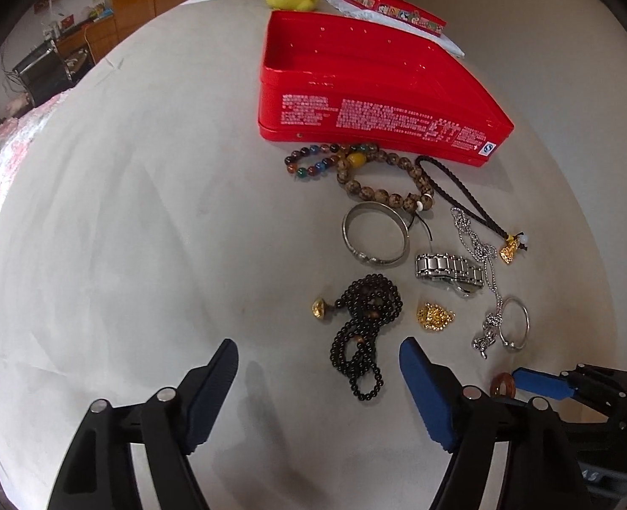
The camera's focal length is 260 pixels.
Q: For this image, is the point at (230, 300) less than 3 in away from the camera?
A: No.
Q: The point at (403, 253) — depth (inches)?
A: 6.7 in.
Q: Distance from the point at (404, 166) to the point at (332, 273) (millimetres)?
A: 121 mm.
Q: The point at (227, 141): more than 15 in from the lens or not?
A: No.
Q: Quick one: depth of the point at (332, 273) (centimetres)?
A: 16.1 cm.
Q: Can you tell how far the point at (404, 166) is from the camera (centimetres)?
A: 20.8 cm.
